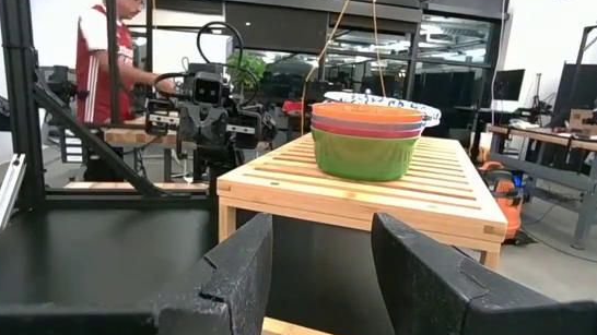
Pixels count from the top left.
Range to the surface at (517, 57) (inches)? Estimated at 201.6 inches.
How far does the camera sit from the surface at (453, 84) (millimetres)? It's roughly 5435 millimetres from the lens.
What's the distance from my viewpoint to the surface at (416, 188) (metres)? The camera is 0.343 metres from the surface at (416, 188).
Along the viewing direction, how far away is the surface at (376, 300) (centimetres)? Roughly 44.6 centimetres from the viewpoint.
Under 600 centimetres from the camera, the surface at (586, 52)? yes
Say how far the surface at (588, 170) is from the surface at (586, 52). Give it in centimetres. I'd say 163.1 centimetres.
